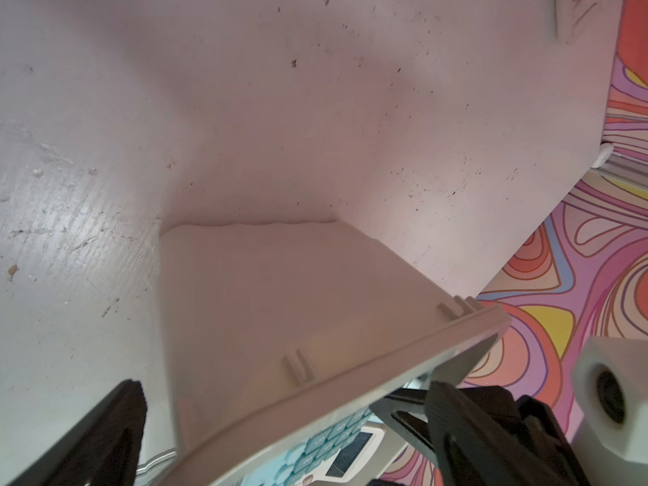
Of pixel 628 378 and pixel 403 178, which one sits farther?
pixel 403 178

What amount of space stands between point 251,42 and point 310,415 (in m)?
0.167

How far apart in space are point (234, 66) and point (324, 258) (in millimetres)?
122

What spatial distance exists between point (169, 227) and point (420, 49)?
8.60 inches

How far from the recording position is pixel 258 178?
197 mm

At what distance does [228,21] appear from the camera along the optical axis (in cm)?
13.8

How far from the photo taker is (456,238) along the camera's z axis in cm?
44.9

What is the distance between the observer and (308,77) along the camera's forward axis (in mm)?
178

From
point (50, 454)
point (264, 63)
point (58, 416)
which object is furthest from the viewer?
point (58, 416)

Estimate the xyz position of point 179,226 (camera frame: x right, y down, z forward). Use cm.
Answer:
(-9.6, -1.0, 18.1)

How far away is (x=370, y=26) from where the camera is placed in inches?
7.27

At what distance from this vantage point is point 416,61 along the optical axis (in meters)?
0.222

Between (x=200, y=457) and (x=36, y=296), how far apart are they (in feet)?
0.527

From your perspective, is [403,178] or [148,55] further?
[403,178]

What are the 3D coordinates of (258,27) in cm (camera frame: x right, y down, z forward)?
(-3.5, -10.8, 14.8)

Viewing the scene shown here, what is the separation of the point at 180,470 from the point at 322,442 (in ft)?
0.405

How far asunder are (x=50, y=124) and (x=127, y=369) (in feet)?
0.608

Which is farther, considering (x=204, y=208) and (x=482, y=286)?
(x=482, y=286)

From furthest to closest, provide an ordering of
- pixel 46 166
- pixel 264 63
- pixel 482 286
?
pixel 482 286
pixel 264 63
pixel 46 166

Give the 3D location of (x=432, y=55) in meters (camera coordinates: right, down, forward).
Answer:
(0.084, -0.137, 0.228)

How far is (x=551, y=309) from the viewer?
0.681 m

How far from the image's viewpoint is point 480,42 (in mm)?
252

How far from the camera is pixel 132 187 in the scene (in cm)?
15.3
